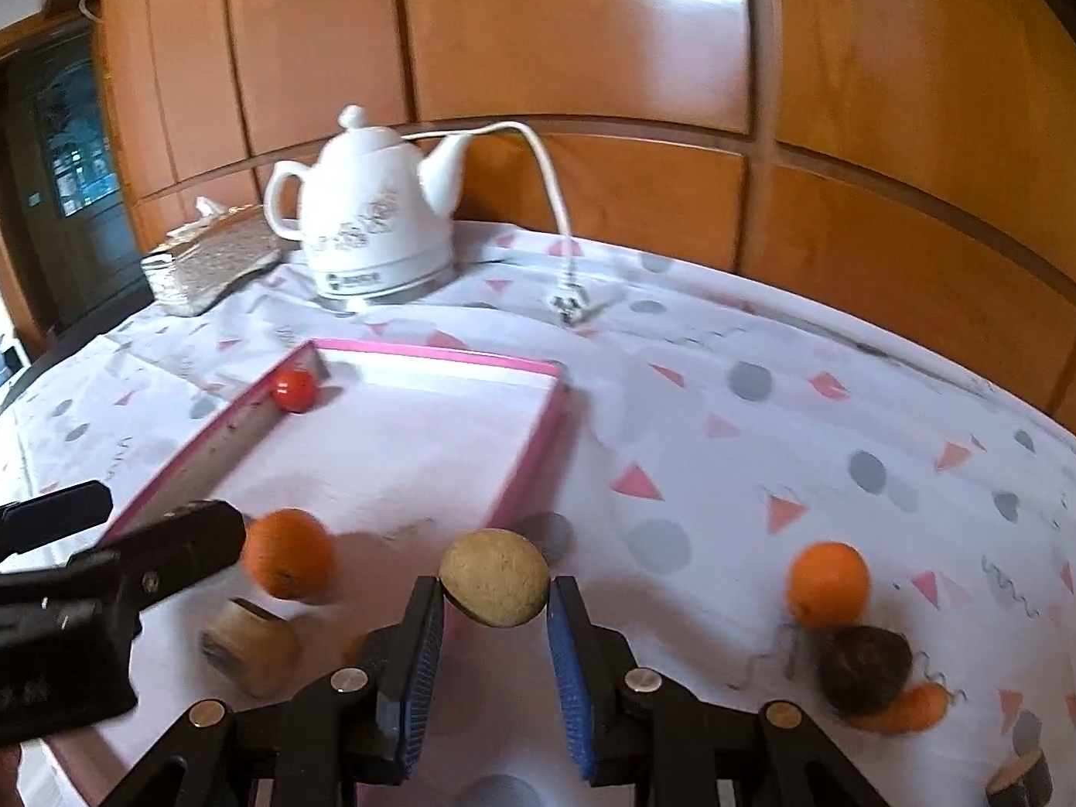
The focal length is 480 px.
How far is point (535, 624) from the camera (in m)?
0.183
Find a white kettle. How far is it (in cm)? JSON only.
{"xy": [373, 227], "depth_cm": 37.3}
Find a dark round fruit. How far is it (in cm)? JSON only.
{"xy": [862, 664], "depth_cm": 13.2}
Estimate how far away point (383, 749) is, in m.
0.067
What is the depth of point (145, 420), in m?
0.330
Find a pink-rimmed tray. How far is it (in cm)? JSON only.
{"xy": [416, 447], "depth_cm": 26.4}
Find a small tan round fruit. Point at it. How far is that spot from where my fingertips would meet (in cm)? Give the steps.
Where the fingertips would meet: pixel (497, 593), depth ≈ 12.9 cm
Small tan round fruit: pixel (493, 572), depth ≈ 11.6 cm
Forward = object depth − fingertip depth = 11.6 − 12.9 = -1.3 cm
Right of the fingertips ≈ -0.1 cm
Down from the fingertips ≈ -0.9 cm
Distance = √(forward² + right² + down²) = √((-1.3)² + (-0.1)² + (-0.9)²) = 1.6 cm
